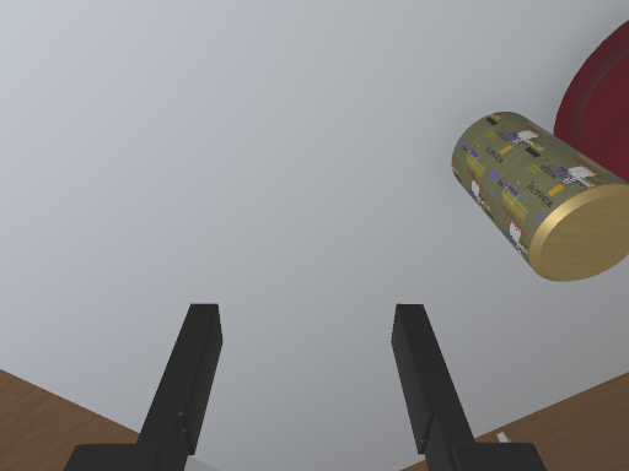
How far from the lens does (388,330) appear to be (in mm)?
433

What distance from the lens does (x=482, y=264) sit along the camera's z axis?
1.285 feet

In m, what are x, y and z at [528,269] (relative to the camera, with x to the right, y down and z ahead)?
(0.213, 0.033, 0.402)

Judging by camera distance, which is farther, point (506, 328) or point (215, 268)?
point (506, 328)

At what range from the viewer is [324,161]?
311 millimetres

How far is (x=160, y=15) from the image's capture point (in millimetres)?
244

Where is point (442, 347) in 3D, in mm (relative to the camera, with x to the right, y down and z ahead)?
(146, 127, 460)

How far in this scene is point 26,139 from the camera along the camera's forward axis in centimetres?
27.8

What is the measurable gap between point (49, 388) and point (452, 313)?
43.2cm

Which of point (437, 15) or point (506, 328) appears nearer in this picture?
point (437, 15)

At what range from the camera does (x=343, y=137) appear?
0.990ft

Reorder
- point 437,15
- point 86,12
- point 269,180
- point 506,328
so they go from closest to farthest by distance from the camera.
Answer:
1. point 86,12
2. point 437,15
3. point 269,180
4. point 506,328

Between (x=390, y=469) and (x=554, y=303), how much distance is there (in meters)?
0.366

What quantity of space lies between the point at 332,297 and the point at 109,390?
267mm

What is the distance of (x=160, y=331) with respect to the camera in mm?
397

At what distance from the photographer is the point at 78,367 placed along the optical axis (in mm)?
414

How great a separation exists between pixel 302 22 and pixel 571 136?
218mm
